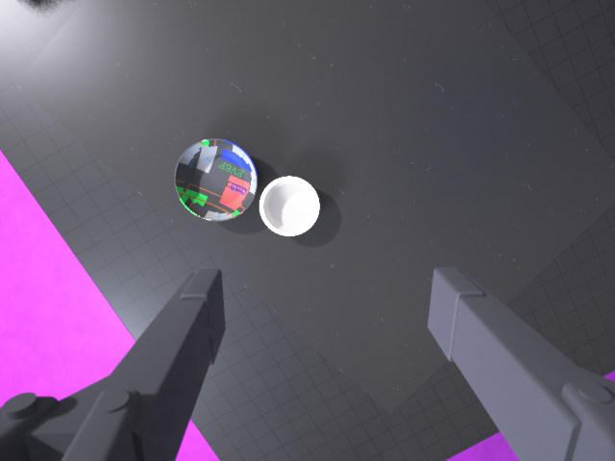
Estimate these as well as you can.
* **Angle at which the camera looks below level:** 79°
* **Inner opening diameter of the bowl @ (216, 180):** 8.3 cm
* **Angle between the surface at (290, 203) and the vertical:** 90°
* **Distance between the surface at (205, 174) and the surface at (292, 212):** 10.4 cm
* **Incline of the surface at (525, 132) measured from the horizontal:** 0°
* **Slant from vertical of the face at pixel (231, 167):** 90°
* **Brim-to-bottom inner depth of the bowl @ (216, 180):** 1.9 cm
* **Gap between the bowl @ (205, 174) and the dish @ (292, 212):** 0.6 cm
